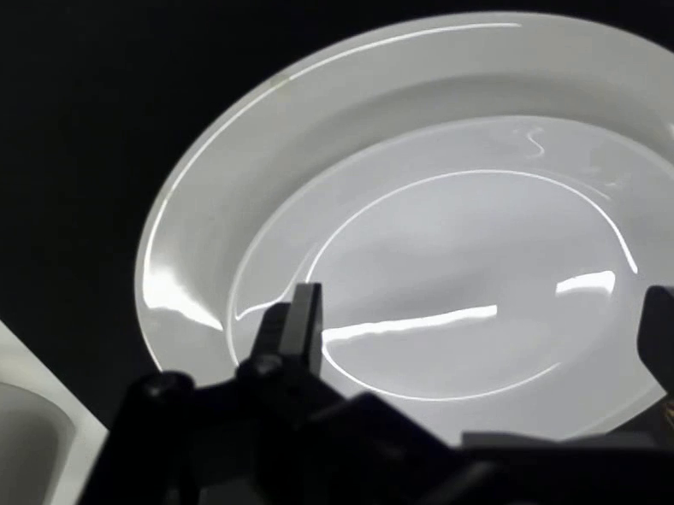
[INFO] the spot at (75, 43) / the small white plate seen at (467, 262) distance: 16 centimeters
[INFO] dist the large plate seen at (511, 62) to the spot at (258, 246): 10 centimeters
[INFO] front-most of the small white plate seen at (467, 262), the spot at (558, 417): The small white plate seen at (467, 262)
[INFO] depth at the large plate seen at (511, 62): 17 centimeters
